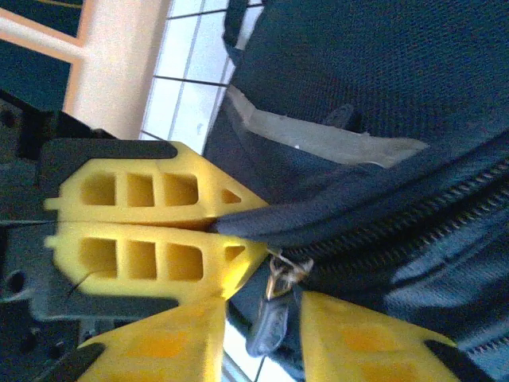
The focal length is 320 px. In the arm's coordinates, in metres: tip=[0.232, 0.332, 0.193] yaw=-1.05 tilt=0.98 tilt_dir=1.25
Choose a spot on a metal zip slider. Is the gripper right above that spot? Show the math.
Metal zip slider: pixel (267, 332)
Spot straight below the gripper: (269, 309)
Error right in the image ≈ -0.003 m
Error up in the image ≈ -0.007 m
Image right, in the arm's axes = (cos(yaw), sin(yaw)) = (cos(-1.05), sin(-1.05)) = (0.498, -0.867)
Image up, in the arm's axes = (-sin(yaw), cos(yaw)) = (0.867, 0.498)
Move = error right × image right + error up × image up = -0.003 × (0.498, -0.867) + (-0.007) × (0.867, 0.498) = (-0.008, -0.001) m
Goal = tip + move = (0.232, 0.332) + (-0.008, -0.001) = (0.224, 0.331) m
Distance to move = √((-0.008)² + (-0.001)²) = 0.008 m
Lined up (within 0.02 m)? 0.008 < 0.02, so yes
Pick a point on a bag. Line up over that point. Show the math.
Bag: pixel (406, 240)
Spot straight below the gripper: (269, 309)
Error right in the image ≈ 0.041 m
Error up in the image ≈ 0.018 m
Image right, in the arm's axes = (cos(yaw), sin(yaw)) = (cos(-1.05), sin(-1.05)) = (0.498, -0.867)
Image up, in the arm's axes = (-sin(yaw), cos(yaw)) = (0.867, 0.498)
Move = error right × image right + error up × image up = 0.041 × (0.498, -0.867) + 0.018 × (0.867, 0.498) = (0.036, -0.027) m
Goal = tip + move = (0.232, 0.332) + (0.036, -0.027) = (0.268, 0.305) m
Distance to move = √(0.036² + (-0.027)²) = 0.045 m
Lined up before the move (within 0.02 m)? 0.045 ≥ 0.02, so no
